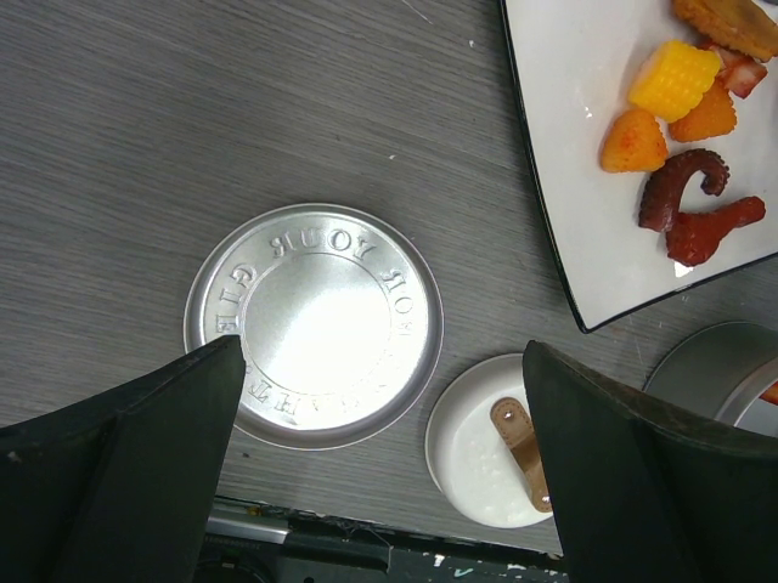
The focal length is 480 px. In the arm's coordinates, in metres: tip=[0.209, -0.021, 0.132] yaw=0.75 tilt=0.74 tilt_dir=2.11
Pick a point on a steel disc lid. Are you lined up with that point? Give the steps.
Steel disc lid: pixel (328, 296)
Going straight down, the gripper lands at: (344, 289)
Gap right in the image ~ -0.008 m
Gap up in the image ~ -0.005 m
Image right, in the arm's axes = (cos(yaw), sin(yaw)) = (cos(0.75), sin(0.75)) = (0.732, 0.682)
Image up, in the arm's axes = (-sin(yaw), cos(yaw)) = (-0.682, 0.732)
Move = gap right * image right + gap up * image up = -0.008 * (0.732, 0.682) + (-0.005) * (-0.682, 0.732) = (-0.002, -0.009) m
Goal = tip + move = (0.209, -0.021) + (-0.002, -0.009) = (0.207, -0.030) m
Distance to move = sqrt((-0.002)**2 + (-0.009)**2) = 0.009 m
Lined up (within 0.02 m)? 0.009 < 0.02, so yes
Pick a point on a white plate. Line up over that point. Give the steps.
White plate: pixel (477, 473)
Going straight down, the gripper lands at: (344, 289)
Gap right in the image ~ 0.074 m
Gap up in the image ~ -0.105 m
Image right, in the arm's axes = (cos(yaw), sin(yaw)) = (cos(0.75), sin(0.75)) = (0.732, 0.682)
Image up, in the arm's axes = (-sin(yaw), cos(yaw)) = (-0.682, 0.732)
Move = gap right * image right + gap up * image up = 0.074 * (0.732, 0.682) + (-0.105) * (-0.682, 0.732) = (0.126, -0.026) m
Goal = tip + move = (0.209, -0.021) + (0.126, -0.026) = (0.335, -0.047) m
Distance to move = sqrt(0.126**2 + (-0.026)**2) = 0.129 m
Lined up before moving (within 0.02 m)? 0.129 >= 0.02, so no
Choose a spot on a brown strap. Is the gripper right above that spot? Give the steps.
Brown strap: pixel (512, 419)
Going straight down, the gripper lands at: (344, 289)
Gap right in the image ~ 0.092 m
Gap up in the image ~ -0.072 m
Image right, in the arm's axes = (cos(yaw), sin(yaw)) = (cos(0.75), sin(0.75)) = (0.732, 0.682)
Image up, in the arm's axes = (-sin(yaw), cos(yaw)) = (-0.682, 0.732)
Move = gap right * image right + gap up * image up = 0.092 * (0.732, 0.682) + (-0.072) * (-0.682, 0.732) = (0.116, 0.010) m
Goal = tip + move = (0.209, -0.021) + (0.116, 0.010) = (0.325, -0.011) m
Distance to move = sqrt(0.116**2 + 0.010**2) = 0.116 m
Lined up (within 0.02 m)? 0.116 >= 0.02, so no
